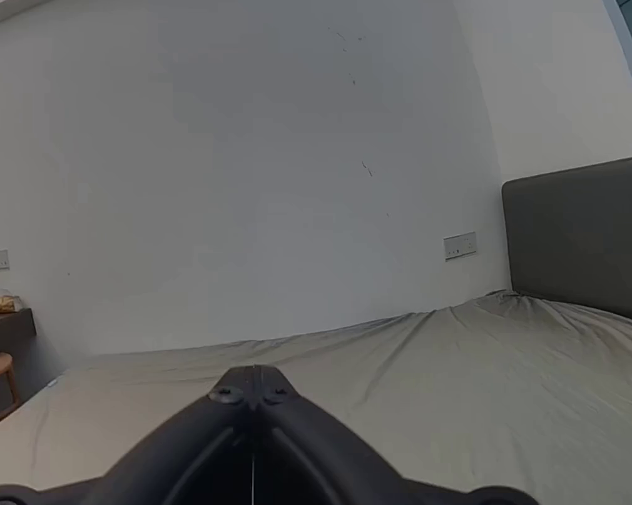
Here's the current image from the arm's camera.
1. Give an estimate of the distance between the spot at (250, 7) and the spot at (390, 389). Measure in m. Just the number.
1.61
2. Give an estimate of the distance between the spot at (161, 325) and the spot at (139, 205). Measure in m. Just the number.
0.53
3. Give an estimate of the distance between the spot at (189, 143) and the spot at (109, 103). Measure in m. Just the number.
0.43
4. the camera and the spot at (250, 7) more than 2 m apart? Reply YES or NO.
NO
